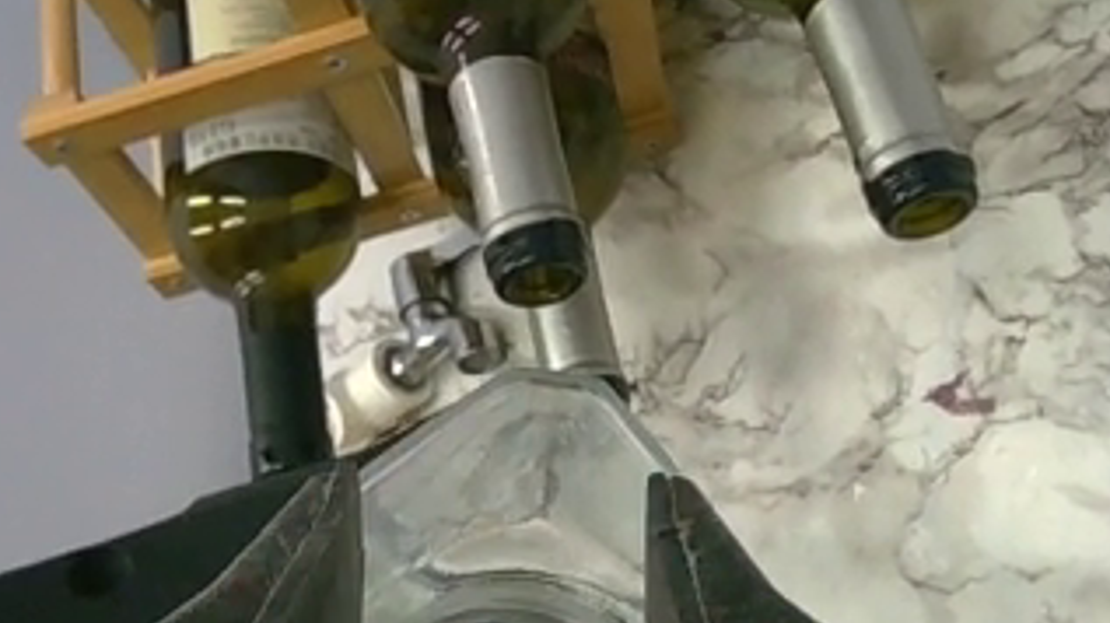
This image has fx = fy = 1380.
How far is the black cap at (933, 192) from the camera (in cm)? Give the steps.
Physical span ≈ 2.7 cm
Opposite edges: (874, 212), (973, 179)
Apparent span = √((973 - 874)² + (212 - 179)²) = 104 px
Depth = focal length × physical span / apparent span = 1380 × 2.7 / 104 = 35.8 cm
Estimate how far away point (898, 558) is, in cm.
45.5
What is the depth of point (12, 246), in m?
0.80
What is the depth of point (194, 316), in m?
0.86
